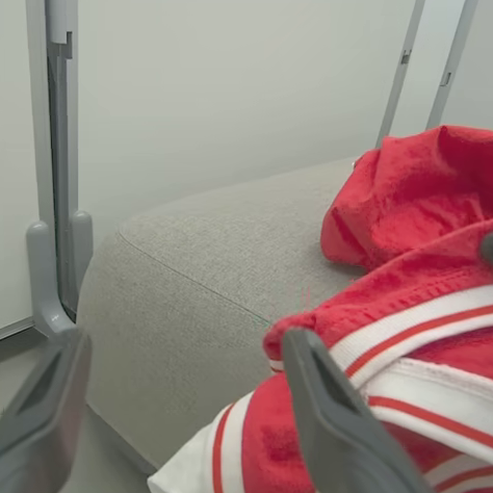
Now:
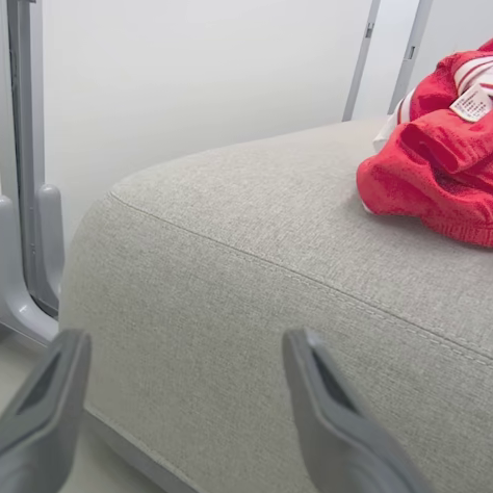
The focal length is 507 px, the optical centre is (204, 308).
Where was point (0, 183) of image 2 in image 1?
[38, 211]
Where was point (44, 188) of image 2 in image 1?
[77, 214]
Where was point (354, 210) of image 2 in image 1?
[311, 257]
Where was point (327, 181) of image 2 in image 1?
[298, 228]
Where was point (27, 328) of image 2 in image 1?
[56, 334]
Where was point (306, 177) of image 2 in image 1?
[281, 223]
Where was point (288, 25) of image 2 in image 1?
[317, 58]
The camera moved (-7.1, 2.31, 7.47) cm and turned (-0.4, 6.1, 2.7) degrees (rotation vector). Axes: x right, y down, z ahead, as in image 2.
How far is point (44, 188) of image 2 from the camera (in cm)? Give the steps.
Match in image 1: (77, 214)
Lens distortion: small
With the camera's turn undone = (77, 214) rotated by (0.4, -6.1, -2.7) degrees = (13, 215)
Parallax in x = 13 - 44 = -31 px
Pixels from centre = 13 - 204 = -191 px
Depth = (focal length * move right - pixels from centre * move ahead) / parallax = (507 * (-7.1) - (-191) * 7.47) / (-31) = (-3599.7 - (-1426.77)) / (-31) = -2172.93 / (-31) = 70.1 cm
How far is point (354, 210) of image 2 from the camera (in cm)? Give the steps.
Match in image 1: (311, 257)
Lens distortion: small
With the camera's turn undone = (311, 257) rotated by (0.4, -6.1, -2.7) degrees = (253, 251)
Parallax in x = 253 - 354 = -101 px
Pixels from centre = 253 - 204 = 49 px
Depth = (focal length * move right - pixels from centre * move ahead) / parallax = (507 * (-7.1) - 49 * 7.47) / (-101) = (-3599.7 - 366.03) / (-101) = -3965.73 / (-101) = 39.3 cm
